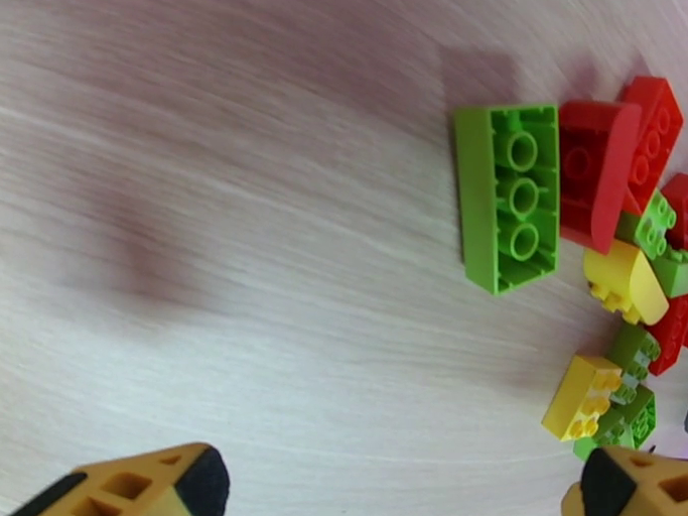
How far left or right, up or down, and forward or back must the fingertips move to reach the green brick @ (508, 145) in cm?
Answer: right by 3.2 centimetres, up by 5.9 centimetres and forward by 7.4 centimetres
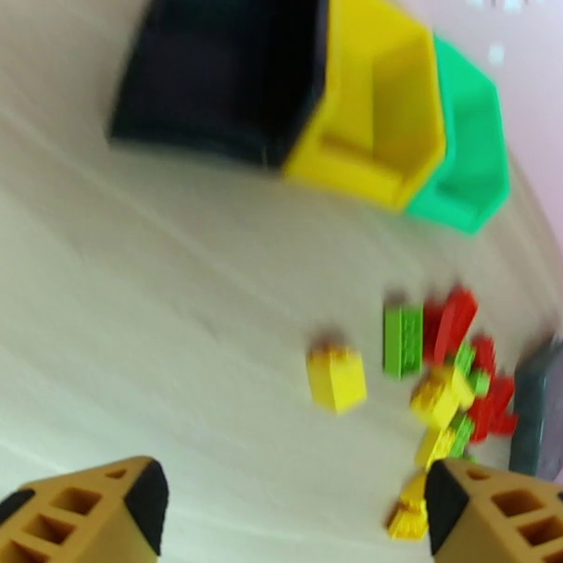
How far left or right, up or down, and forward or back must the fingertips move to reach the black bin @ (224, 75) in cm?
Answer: left by 5.4 centimetres, up by 10.9 centimetres and forward by 25.2 centimetres
